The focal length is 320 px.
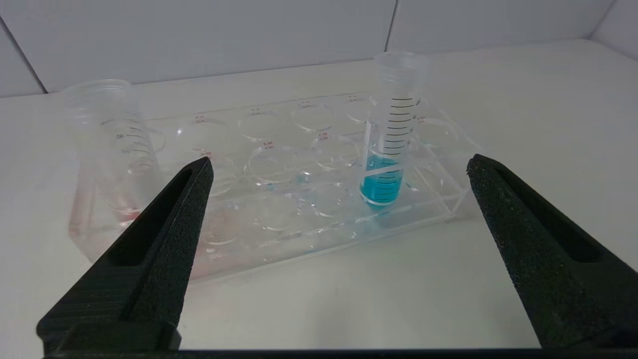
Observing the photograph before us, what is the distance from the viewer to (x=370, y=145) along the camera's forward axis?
208 millimetres

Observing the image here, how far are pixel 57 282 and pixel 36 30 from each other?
0.242 metres

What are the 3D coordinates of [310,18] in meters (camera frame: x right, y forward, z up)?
(-0.006, 0.374, 0.185)

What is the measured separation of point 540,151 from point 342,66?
251 millimetres

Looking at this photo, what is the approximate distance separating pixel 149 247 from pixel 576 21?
2.294 ft

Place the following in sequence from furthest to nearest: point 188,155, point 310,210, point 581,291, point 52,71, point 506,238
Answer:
point 52,71 → point 188,155 → point 310,210 → point 506,238 → point 581,291

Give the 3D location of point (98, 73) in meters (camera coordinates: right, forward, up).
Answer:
(-0.232, 0.341, 0.111)

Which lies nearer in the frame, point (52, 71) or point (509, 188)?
point (509, 188)

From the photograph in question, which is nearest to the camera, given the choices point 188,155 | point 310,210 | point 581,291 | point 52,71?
point 581,291

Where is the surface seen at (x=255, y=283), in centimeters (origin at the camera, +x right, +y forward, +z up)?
(-4.1, 21.7, -7.2)

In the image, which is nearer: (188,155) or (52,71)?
(188,155)

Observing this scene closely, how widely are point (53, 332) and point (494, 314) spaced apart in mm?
239

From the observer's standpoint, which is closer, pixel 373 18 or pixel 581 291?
pixel 581 291

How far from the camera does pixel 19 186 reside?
0.256m

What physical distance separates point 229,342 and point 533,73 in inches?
20.18

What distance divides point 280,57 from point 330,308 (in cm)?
30.5

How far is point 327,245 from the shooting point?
0.241 meters

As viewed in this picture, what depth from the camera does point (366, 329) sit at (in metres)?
0.202

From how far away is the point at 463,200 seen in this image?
282 mm

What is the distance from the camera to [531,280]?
3.24 inches

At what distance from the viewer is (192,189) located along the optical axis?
0.098 m

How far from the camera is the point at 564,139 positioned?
0.354 meters

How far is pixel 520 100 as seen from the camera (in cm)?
40.2
